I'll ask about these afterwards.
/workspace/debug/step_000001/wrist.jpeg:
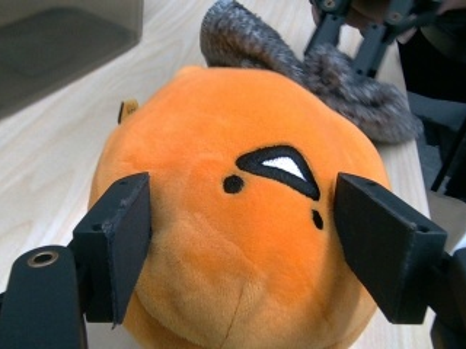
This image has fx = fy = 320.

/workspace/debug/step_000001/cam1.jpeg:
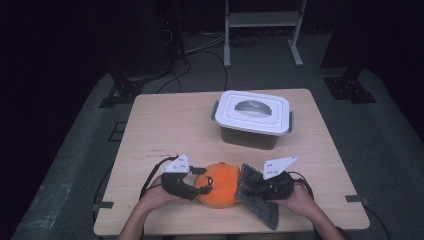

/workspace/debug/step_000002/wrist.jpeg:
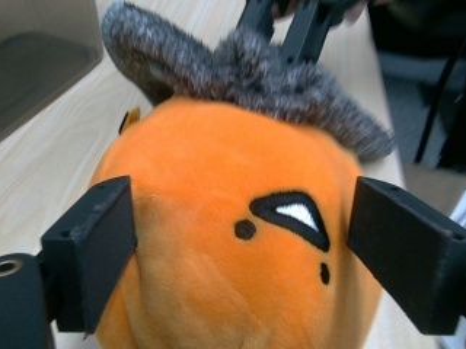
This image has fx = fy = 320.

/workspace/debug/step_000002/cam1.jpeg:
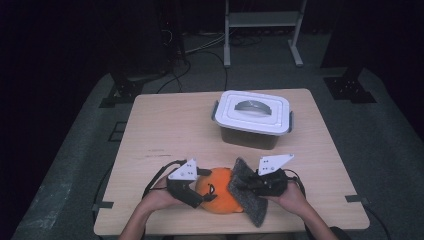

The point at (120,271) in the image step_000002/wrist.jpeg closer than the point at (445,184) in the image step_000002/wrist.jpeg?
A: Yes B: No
A

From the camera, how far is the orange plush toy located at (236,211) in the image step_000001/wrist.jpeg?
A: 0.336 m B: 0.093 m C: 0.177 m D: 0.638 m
B

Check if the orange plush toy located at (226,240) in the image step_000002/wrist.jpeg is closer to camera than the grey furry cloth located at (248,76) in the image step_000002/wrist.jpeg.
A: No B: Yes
B

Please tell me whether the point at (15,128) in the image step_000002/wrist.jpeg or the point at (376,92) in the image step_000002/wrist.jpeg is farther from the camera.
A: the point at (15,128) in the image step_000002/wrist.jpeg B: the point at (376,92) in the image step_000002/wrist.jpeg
B

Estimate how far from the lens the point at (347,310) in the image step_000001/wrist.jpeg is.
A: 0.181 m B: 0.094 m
B

